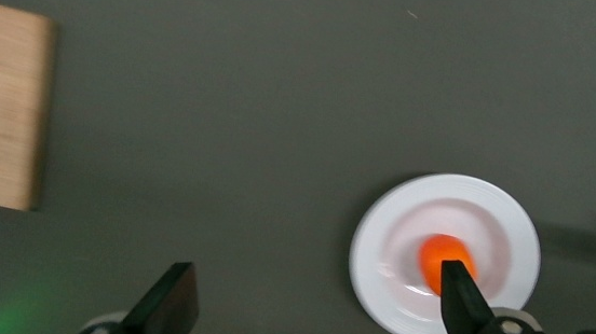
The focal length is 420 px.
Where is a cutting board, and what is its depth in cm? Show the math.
Location: (25, 33)
Endpoints: (26, 12), (26, 209)
Size in pixels = 209 − 12 = 197 px
Real size ≈ 23.8 cm
Depth = focal length × real size ÷ size in pixels = 420 × 23.8 ÷ 197 = 50.7 cm
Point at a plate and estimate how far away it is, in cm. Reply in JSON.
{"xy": [464, 207], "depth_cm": 50.0}
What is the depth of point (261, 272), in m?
0.532
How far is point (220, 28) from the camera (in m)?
0.481
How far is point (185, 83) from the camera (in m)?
0.493
